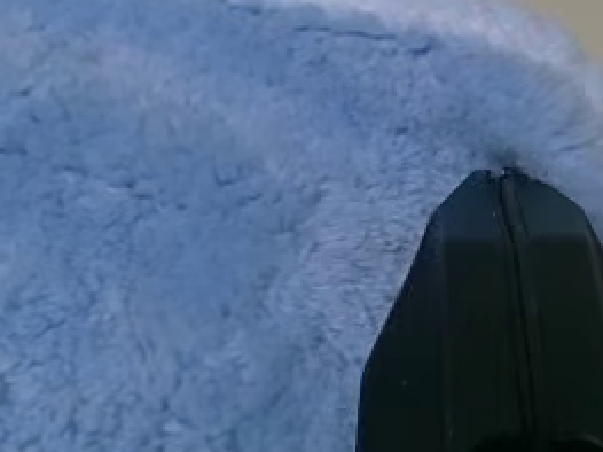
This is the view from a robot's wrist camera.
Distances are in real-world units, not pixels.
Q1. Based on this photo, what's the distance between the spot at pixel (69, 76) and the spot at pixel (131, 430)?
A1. 5.5 centimeters.

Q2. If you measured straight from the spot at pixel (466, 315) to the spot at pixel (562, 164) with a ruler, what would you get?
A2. 4.3 centimeters.

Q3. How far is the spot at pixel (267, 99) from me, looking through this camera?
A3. 14.0 centimeters.

